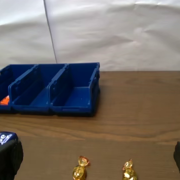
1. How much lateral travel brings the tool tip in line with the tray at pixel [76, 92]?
7.9 cm to the left
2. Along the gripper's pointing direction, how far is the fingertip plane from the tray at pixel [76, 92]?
35.6 cm
